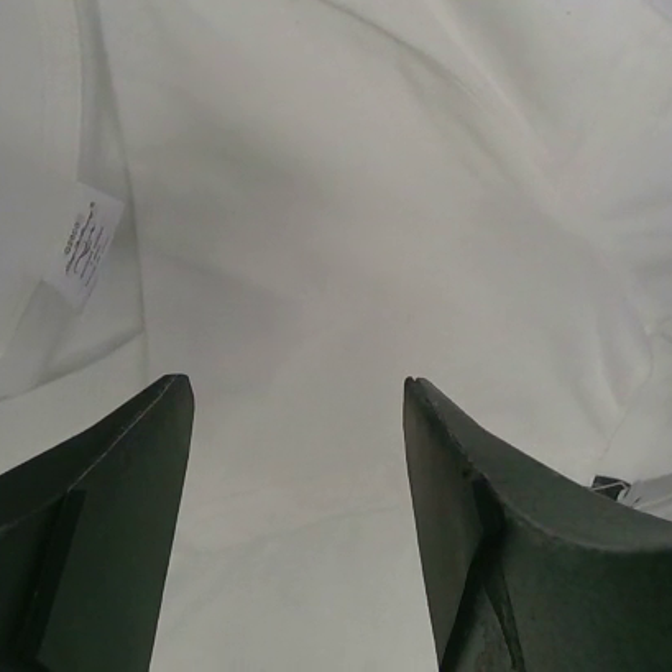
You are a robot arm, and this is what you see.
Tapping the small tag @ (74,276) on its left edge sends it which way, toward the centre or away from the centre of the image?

toward the centre

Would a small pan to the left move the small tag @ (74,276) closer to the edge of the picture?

no

